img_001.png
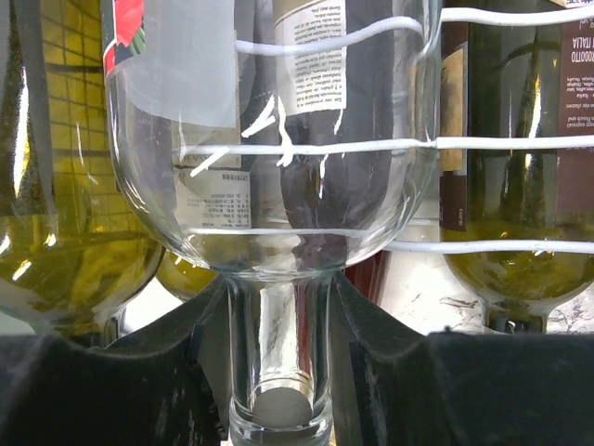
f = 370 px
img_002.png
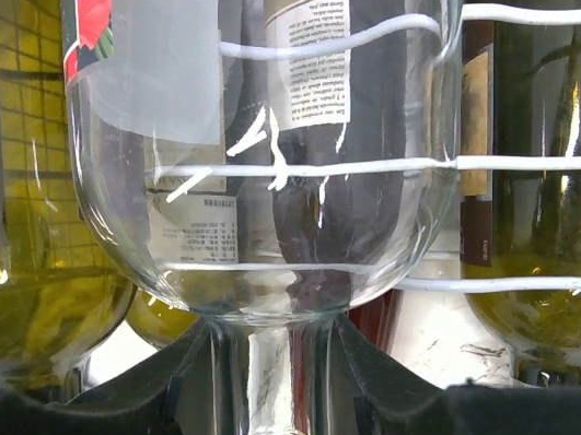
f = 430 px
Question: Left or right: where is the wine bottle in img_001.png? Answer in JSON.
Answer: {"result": "left"}

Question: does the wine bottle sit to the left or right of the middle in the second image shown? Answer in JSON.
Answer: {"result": "left"}

